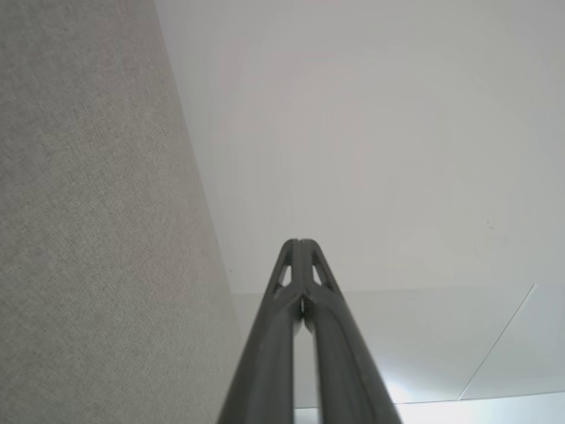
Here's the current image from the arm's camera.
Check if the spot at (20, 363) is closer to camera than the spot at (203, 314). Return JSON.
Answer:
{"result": true}
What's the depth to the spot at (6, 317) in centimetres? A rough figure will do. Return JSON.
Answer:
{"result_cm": 15}
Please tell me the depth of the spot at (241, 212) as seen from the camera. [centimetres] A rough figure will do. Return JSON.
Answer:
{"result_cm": 69}
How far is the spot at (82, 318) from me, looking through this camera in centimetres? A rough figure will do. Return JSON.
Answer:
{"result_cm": 20}
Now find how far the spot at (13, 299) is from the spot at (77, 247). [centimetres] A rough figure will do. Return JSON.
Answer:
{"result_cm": 5}
